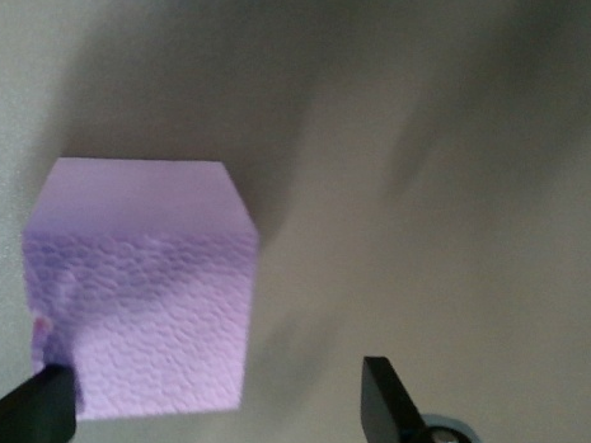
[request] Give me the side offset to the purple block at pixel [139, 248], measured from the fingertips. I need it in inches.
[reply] left: 0.7 inches
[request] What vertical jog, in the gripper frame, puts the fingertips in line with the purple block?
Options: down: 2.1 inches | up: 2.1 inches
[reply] up: 2.1 inches
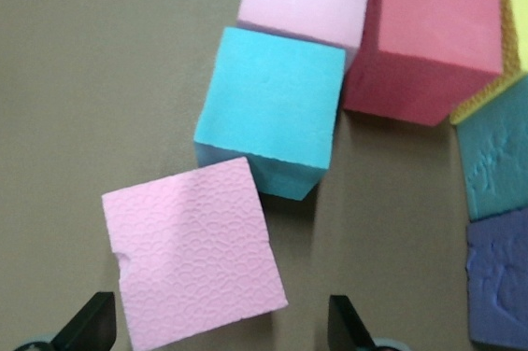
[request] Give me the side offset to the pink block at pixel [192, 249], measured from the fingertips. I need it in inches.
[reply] left: 0.4 inches
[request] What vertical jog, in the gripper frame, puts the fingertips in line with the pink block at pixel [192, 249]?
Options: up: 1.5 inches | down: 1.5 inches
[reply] up: 1.5 inches
